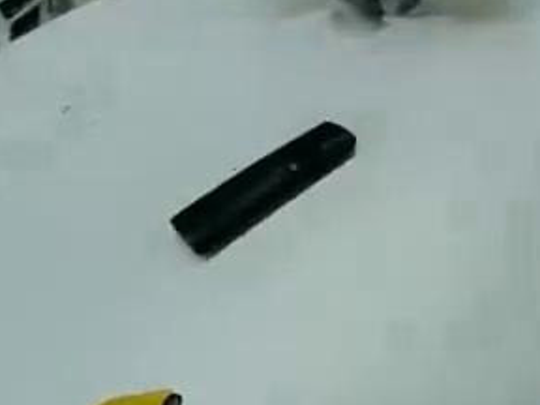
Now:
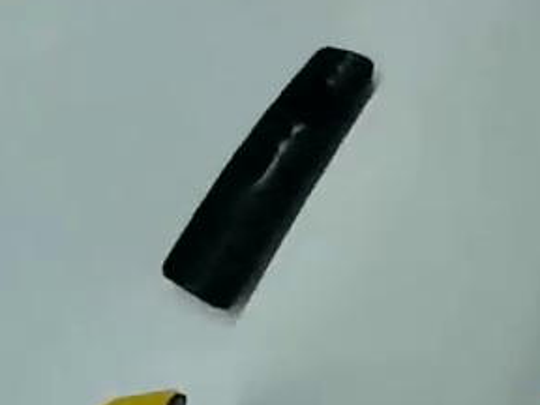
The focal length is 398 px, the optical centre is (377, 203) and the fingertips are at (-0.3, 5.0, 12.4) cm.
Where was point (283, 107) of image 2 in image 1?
[288, 150]
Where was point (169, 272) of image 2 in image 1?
[174, 224]
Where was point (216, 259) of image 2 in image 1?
[211, 226]
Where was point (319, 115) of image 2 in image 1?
[308, 162]
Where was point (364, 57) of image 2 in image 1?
[353, 136]
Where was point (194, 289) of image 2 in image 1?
[188, 240]
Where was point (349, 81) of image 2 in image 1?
[336, 149]
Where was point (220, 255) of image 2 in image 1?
[213, 224]
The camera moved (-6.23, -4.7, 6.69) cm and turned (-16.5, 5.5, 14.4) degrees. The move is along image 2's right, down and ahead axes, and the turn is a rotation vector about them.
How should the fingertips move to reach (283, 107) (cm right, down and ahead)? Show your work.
In image 1: (288, 150)
Lens distortion: small
Corrected for the turn = (288, 150) rotated by (16.5, -5.5, -14.4) degrees = (211, 56)
Shift in x = 211 - 283 = -72 px
Pixels from centre = 211 - 377 = -166 px
Depth = (focal length * move right - pixels from centre * move ahead) / shift = (398 * (-6.23) - (-166) * 6.69) / (-72) = (-2479.54 - (-1110.54)) / (-72) = -1369 / (-72) = 19.0 cm
Right of the camera ≈ -4.7 cm
Down from the camera ≈ -4.8 cm
From the fingertips = (right, down, depth) - fingertips = (-4.7, -4.8, 19.0) - (-0.3, 5.0, 12.4) = (-4.4, -9.8, 6.6) cm
Between the fingers? no
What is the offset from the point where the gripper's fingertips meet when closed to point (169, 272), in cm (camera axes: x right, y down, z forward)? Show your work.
In image 1: (174, 224)
Lens distortion: significant, but it mostly cancels in the depth
Corrected for the turn = (174, 224) rotated by (16.5, -5.5, -14.4) degrees = (119, 166)
Shift in y = 166 - 272 = -106 px
Pixels from centre = 166 - 203 = -37 px
Depth = (focal length * move down - pixels from centre * move ahead) / shift = (398 * (-4.7) - (-37) * 6.69) / (-106) = (-1870.6 - (-247.53)) / (-106) = -1623.07 / (-106) = 15.3 cm
Right of the camera ≈ -9.0 cm
Down from the camera ≈ 3.0 cm
From the fingertips = (right, down, depth) - fingertips = (-9.0, 3.0, 15.3) - (-0.3, 5.0, 12.4) = (-8.7, -2.0, 2.9) cm
Between the fingers? no
